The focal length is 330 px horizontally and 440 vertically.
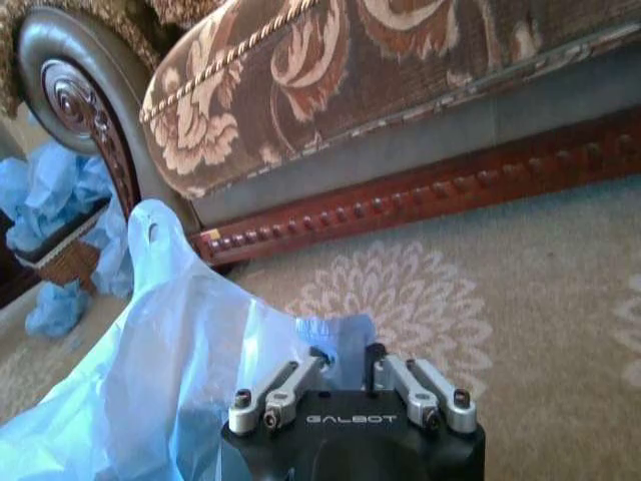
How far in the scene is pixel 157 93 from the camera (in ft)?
1.990

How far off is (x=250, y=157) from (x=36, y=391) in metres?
0.931

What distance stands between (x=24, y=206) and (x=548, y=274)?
166.9 cm

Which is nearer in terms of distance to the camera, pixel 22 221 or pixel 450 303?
pixel 450 303

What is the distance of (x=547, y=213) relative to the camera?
0.642m

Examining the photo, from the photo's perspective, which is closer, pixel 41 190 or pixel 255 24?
pixel 255 24

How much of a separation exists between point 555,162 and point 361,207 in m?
0.340

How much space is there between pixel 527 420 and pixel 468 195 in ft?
0.973

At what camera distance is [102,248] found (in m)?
1.144

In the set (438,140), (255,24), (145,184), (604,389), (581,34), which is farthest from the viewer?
(145,184)

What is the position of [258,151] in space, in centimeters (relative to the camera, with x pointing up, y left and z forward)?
(12.6, 11.5, 57.8)

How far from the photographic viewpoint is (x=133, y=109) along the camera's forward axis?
0.693 metres

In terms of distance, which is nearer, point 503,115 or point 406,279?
point 503,115

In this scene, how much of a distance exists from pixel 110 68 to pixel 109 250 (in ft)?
1.783

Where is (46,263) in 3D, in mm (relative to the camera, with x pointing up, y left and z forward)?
(-43, 987, 1151)

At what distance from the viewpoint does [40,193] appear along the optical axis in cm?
112.3

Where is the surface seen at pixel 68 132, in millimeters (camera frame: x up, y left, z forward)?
(199, 593, 751)

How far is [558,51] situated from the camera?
40.1cm

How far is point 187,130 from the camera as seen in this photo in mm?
600

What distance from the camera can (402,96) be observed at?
47.3 cm

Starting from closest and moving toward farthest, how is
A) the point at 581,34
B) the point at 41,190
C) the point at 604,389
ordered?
the point at 581,34, the point at 604,389, the point at 41,190

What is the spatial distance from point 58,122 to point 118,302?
543mm

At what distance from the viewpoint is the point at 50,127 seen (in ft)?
2.491
